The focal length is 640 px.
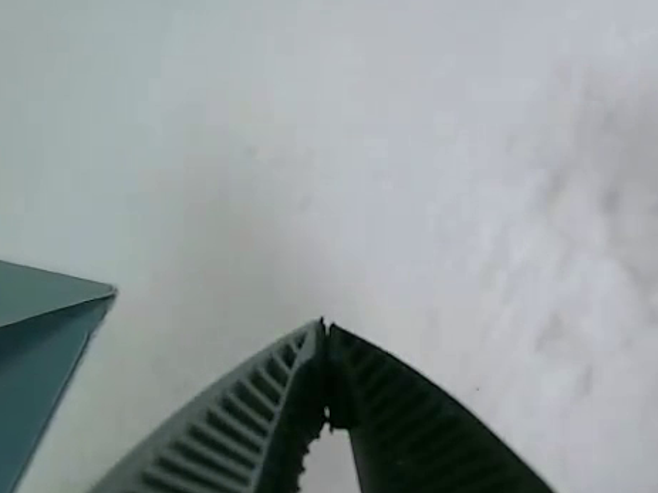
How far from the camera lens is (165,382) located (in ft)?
0.739

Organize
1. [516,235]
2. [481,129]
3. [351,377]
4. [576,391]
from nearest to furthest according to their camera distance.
[351,377] → [576,391] → [516,235] → [481,129]

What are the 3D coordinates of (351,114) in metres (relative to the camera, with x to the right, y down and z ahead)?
(0.009, -0.054, 0.259)

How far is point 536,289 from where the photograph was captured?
20.5 cm

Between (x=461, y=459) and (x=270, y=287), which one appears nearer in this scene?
(x=461, y=459)

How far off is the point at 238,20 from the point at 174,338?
15.8 cm

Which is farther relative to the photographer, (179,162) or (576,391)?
(179,162)

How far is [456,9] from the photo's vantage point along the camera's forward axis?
27.3cm

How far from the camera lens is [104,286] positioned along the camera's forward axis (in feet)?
0.822

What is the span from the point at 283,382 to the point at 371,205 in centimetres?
13.5

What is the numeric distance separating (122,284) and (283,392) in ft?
0.525

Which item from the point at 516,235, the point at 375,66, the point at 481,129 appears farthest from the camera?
the point at 375,66

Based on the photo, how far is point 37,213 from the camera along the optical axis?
27.9cm

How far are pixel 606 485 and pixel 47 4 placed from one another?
34.7cm

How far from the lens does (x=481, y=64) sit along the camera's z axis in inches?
10.02

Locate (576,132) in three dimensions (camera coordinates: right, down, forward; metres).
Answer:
(0.090, -0.041, 0.228)

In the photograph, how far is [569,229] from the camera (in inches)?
8.33

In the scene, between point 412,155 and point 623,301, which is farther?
point 412,155

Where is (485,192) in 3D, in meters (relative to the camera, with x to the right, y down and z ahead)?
(0.056, -0.019, 0.226)

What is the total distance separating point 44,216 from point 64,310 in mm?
47

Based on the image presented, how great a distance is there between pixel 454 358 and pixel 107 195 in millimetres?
160

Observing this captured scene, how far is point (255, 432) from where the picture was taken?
9.7cm

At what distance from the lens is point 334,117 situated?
26.1 cm
